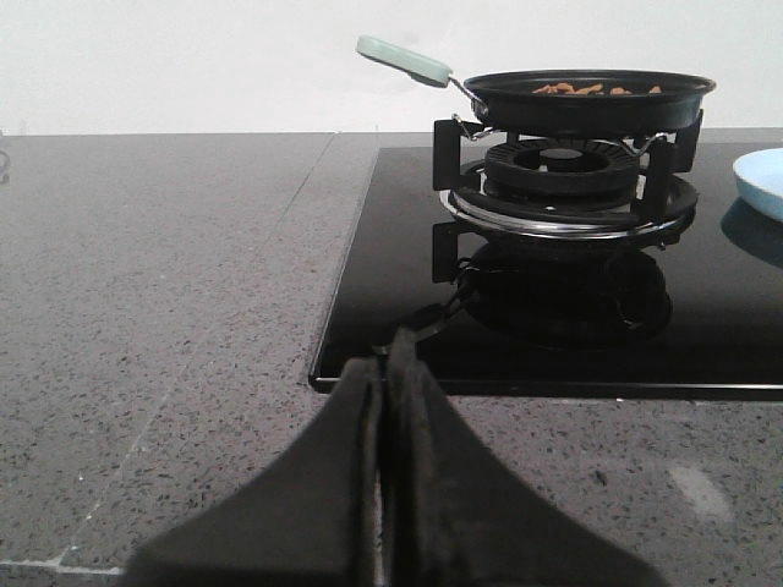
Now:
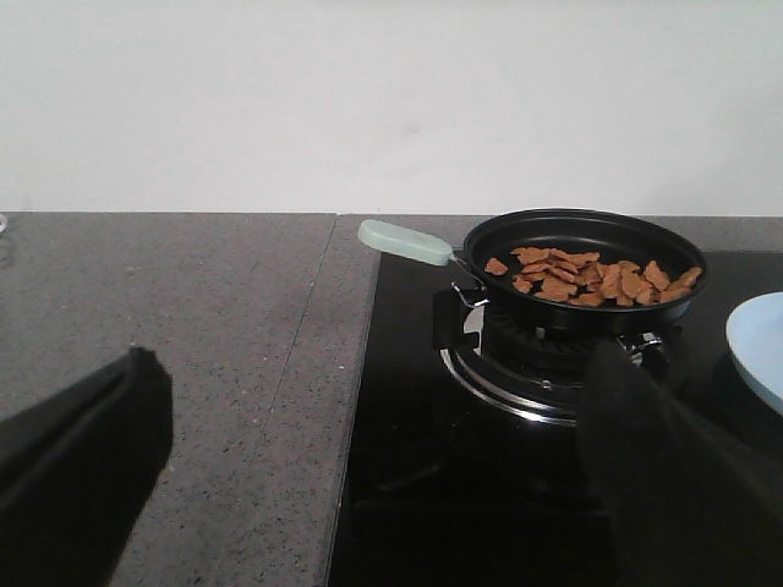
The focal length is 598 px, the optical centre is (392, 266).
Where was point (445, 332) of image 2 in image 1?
[446, 169]
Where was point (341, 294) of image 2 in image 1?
[340, 176]
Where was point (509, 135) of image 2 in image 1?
[507, 42]
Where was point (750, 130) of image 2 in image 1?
[747, 32]
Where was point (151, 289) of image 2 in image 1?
[146, 176]
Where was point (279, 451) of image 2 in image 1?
[275, 266]
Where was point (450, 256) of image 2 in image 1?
[450, 74]
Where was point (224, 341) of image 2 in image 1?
[219, 205]
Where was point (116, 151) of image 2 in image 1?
[114, 67]
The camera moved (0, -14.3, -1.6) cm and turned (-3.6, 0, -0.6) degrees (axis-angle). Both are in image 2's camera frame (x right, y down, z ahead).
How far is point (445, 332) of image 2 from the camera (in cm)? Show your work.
In image 1: (446, 169)
Lens distortion: small
Corrected for the turn = (446, 169) rotated by (3.6, 0, 0.6) degrees = (448, 131)
Parallax in y = 131 - 332 = -201 px
Pixels from centre = 131 - 266 = -135 px
Depth = (focal length * move down - pixels from centre * move ahead) / parallax = (598 * (-14.3) - (-135) * (-1.6)) / (-201) = (-8551.4 - 216) / (-201) = -8767.4 / (-201) = 43.6 cm
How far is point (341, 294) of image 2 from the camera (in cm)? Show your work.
In image 1: (340, 176)
Lens distortion: small
Corrected for the turn = (340, 176) rotated by (3.6, 0, 0.6) degrees = (341, 137)
Parallax in y = 137 - 294 = -157 px
Pixels from centre = 137 - 266 = -129 px
Depth = (focal length * move down - pixels from centre * move ahead) / parallax = (598 * (-14.3) - (-129) * (-1.6)) / (-157) = (-8551.4 - 206.4) / (-157) = -8757.8 / (-157) = 55.8 cm
